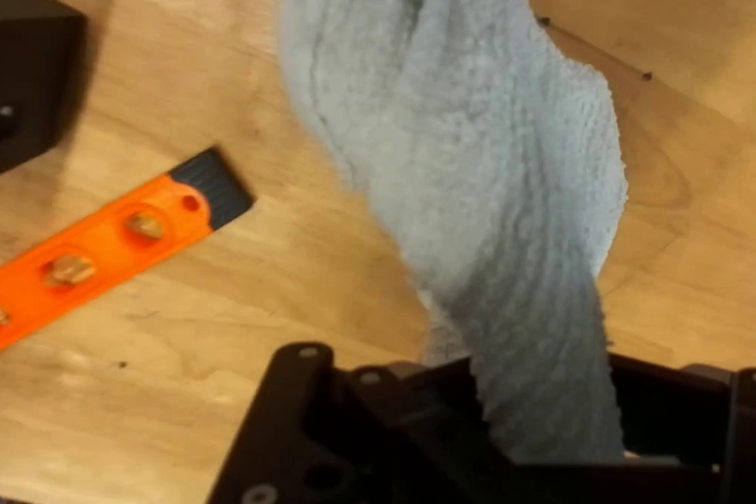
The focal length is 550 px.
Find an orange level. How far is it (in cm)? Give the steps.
Position in the image: (105, 248)
Endpoints: (66, 228), (102, 293)
Size in pixels = √((102 - 66)² + (293 - 228)²) = 74 px
True size ≈ 4.3 cm
Distance = focal length × true size / size in pixels = 550 × 4.3 / 74 = 32.0 cm
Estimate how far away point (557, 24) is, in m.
0.298
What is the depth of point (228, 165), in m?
0.317
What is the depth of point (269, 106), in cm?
30.4
